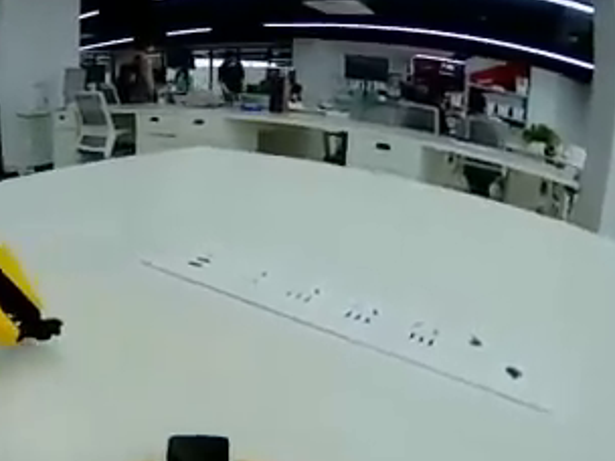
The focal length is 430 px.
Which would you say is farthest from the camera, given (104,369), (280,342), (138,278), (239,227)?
(239,227)

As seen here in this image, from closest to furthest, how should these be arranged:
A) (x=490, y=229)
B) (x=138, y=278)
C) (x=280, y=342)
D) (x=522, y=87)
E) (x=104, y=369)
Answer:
(x=104, y=369) < (x=280, y=342) < (x=138, y=278) < (x=490, y=229) < (x=522, y=87)

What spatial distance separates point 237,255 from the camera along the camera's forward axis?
0.347m

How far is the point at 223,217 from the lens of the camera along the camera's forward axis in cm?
45.1

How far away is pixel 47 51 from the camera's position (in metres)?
3.838

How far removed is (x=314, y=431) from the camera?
16.9 cm

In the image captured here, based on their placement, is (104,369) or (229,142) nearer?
(104,369)

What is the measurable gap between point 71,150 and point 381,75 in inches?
146.98

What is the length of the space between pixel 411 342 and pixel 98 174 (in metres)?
0.574

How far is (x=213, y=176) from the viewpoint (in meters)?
0.662

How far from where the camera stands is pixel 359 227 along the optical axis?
1.518 ft

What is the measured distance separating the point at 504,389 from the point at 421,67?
217.13 inches

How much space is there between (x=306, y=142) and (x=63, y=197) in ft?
9.039

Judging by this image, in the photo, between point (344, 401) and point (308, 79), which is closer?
point (344, 401)

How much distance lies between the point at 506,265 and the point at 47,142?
4.620 metres

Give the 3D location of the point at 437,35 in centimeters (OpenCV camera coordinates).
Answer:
(193.9, -268.0, 529.9)

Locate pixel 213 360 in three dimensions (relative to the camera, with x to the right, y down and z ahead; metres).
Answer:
(-0.047, 0.067, 0.208)

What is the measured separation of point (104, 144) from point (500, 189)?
354.1 cm

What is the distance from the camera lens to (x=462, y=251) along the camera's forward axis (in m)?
0.432

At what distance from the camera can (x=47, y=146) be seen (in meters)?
3.866

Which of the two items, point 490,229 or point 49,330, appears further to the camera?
point 490,229

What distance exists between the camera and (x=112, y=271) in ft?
0.955

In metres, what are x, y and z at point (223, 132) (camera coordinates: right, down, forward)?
(-0.531, -0.656, 2.736)
